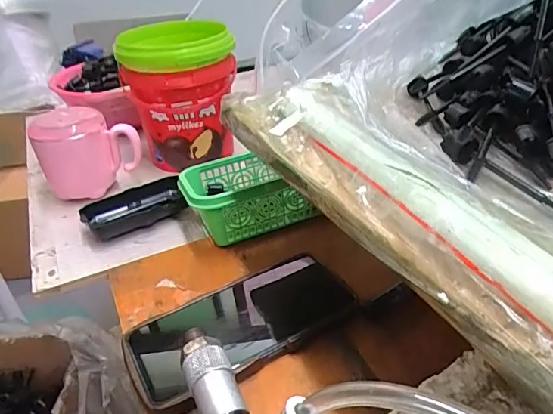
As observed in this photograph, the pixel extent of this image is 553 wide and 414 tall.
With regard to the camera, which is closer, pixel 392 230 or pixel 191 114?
pixel 392 230

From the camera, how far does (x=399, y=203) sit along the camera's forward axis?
210 millimetres

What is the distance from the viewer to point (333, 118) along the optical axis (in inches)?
11.25

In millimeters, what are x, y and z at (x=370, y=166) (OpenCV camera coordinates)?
(49, -21, 238)

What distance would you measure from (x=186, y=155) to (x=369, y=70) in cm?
32.2

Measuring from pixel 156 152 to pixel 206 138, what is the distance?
0.214 feet

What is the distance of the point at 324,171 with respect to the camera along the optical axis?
0.262m

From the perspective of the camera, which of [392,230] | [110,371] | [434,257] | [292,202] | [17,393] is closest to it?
[434,257]

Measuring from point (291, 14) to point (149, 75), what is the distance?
0.573 feet

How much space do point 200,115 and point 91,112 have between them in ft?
0.389

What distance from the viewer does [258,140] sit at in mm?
316

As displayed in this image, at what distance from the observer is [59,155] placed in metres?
0.485

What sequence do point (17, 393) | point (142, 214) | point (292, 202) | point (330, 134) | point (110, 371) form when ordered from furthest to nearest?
point (17, 393)
point (110, 371)
point (142, 214)
point (292, 202)
point (330, 134)

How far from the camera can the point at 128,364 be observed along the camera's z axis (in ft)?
1.049

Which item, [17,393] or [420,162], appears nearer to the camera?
[420,162]

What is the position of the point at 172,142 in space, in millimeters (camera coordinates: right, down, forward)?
(-123, -76, 540)

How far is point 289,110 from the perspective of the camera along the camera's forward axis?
1.043 feet

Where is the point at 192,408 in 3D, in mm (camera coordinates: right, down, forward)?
(-54, 130, 296)

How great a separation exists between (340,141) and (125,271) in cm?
24.9

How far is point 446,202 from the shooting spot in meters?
0.195

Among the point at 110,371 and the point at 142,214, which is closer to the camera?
the point at 142,214

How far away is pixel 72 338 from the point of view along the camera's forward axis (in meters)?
0.679

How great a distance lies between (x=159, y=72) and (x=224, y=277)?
0.242 meters
